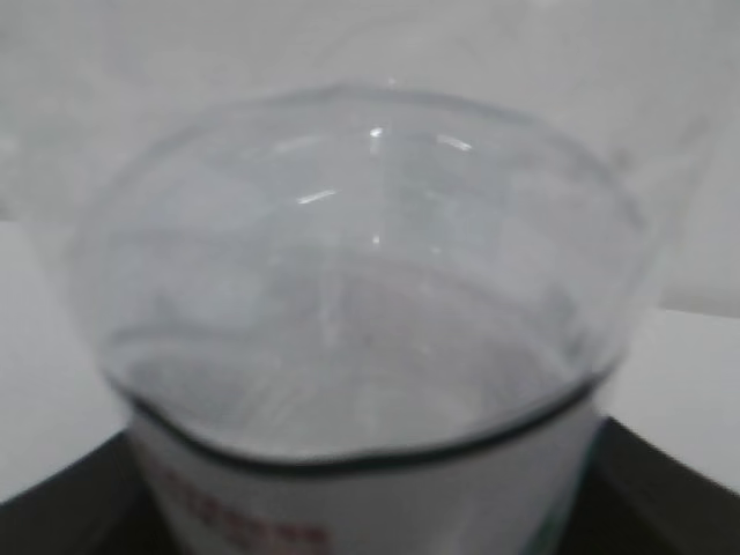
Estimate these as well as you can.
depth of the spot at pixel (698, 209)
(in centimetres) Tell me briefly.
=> Somewhere near 25.8 centimeters.
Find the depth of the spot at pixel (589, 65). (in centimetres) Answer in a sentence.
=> It's about 23.6 centimeters away.
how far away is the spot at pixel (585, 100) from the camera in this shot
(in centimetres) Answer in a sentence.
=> Its depth is about 24.7 centimeters.
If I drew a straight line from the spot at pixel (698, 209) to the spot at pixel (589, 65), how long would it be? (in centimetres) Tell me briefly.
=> Roughly 8.5 centimeters in a straight line.
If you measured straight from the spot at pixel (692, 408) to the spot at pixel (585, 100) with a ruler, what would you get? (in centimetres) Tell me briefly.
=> Around 13.2 centimeters.
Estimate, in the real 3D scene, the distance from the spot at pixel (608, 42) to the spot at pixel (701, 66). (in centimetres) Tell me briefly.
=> Roughly 3.6 centimeters.
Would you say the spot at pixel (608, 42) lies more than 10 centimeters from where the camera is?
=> yes
